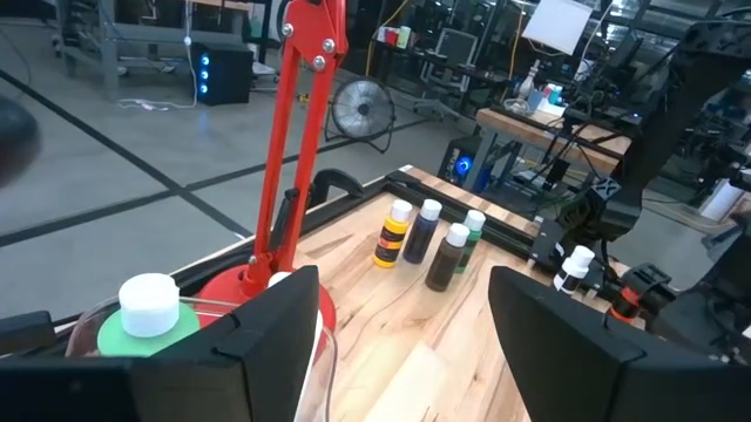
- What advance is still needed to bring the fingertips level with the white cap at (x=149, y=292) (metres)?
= 0.074
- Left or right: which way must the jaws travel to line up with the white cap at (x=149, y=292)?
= left
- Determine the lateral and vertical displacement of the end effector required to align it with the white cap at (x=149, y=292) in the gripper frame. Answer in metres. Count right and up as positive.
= (-0.129, -0.050)
